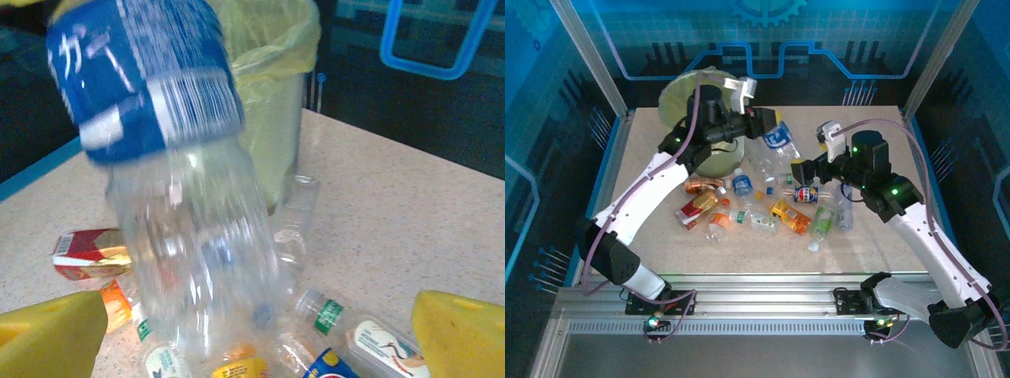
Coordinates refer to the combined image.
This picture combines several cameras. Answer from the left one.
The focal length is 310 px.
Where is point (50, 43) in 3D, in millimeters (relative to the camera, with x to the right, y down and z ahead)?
(-64, -47, 96)

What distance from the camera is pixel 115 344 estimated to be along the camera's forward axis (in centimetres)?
40.7

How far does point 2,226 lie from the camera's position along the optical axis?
1.874ft

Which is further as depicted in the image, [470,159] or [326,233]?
[470,159]

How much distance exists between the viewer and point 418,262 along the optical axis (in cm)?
43.6

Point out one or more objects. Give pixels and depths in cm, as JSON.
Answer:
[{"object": "blue-label bottle", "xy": [157, 94], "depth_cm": 9.0}, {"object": "bin", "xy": [276, 94], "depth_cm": 34.2}]

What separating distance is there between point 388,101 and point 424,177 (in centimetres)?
15.4

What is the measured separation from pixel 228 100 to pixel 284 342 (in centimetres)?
35.8

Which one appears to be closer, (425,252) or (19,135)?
(425,252)

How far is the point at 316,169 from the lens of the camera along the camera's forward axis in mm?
576

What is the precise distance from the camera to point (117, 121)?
3.63 inches

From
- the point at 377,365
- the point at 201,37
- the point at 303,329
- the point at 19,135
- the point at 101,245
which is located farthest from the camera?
the point at 19,135

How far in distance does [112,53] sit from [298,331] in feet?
1.232

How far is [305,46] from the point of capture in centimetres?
32.3

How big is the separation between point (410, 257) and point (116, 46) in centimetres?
46.3

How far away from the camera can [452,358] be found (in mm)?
77

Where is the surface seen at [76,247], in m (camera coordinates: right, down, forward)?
(-0.254, 0.078, 0.438)

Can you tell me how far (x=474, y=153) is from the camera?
0.518 m
